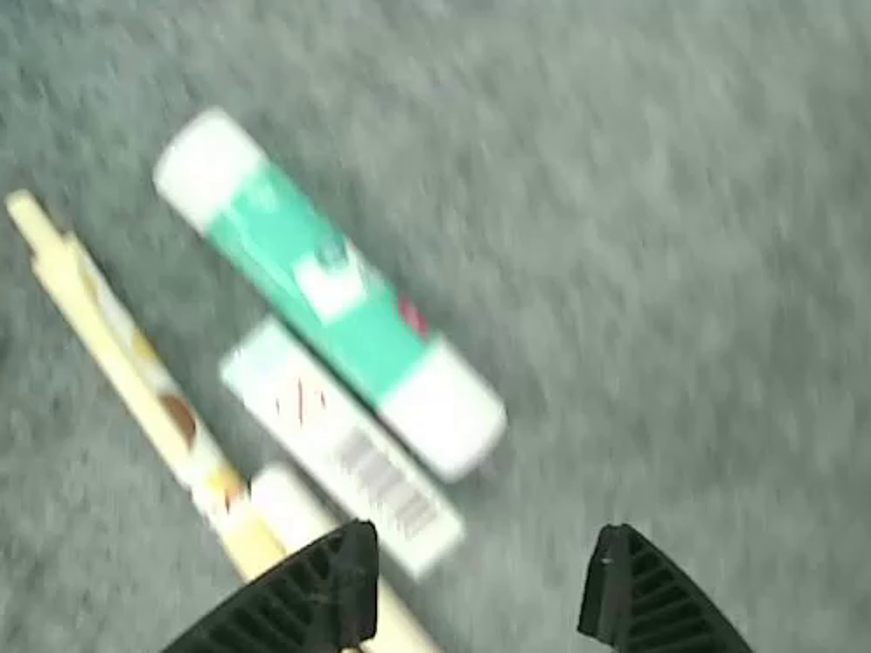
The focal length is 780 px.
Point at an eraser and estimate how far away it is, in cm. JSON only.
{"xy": [336, 446], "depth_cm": 16.6}
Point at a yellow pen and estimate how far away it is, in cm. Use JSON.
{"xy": [149, 374], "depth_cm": 16.7}
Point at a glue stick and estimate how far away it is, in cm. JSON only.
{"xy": [325, 288], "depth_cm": 15.9}
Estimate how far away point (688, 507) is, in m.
0.19
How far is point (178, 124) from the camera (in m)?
0.17
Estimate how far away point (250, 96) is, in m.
0.17
